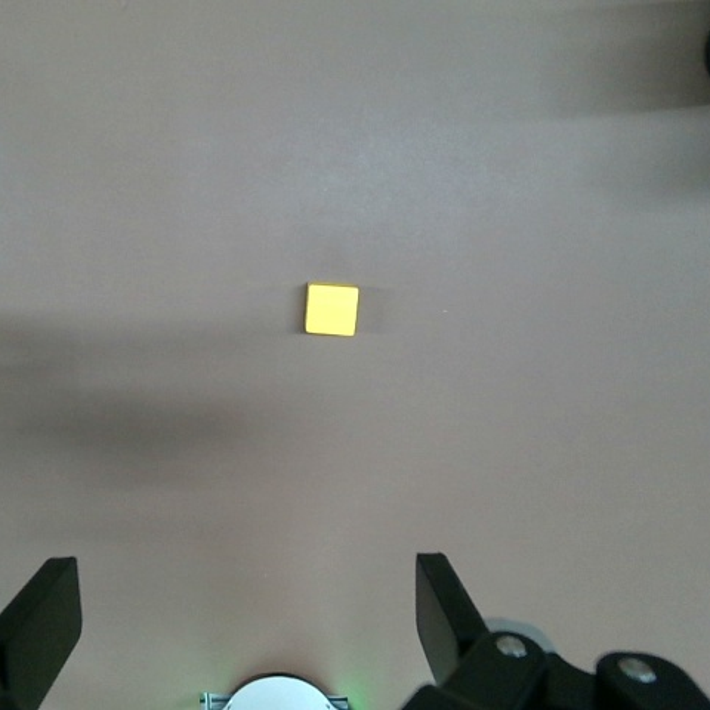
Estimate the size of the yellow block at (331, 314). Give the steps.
Physical span ~ 5.1 cm
Edge pixels: (330, 335), (333, 284)
Span in the image = sqrt((333 - 330)**2 + (335 - 284)**2) = 51 px
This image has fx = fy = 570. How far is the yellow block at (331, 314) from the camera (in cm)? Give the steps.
Depth = focal length * physical span / span in the image = 570 * 5.1 / 51 = 57.0 cm
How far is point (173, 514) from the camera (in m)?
0.68
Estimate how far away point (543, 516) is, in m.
0.67
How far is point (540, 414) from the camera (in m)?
0.64
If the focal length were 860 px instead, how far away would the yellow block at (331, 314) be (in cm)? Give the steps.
Depth = focal length * physical span / span in the image = 860 * 5.1 / 51 = 86.0 cm
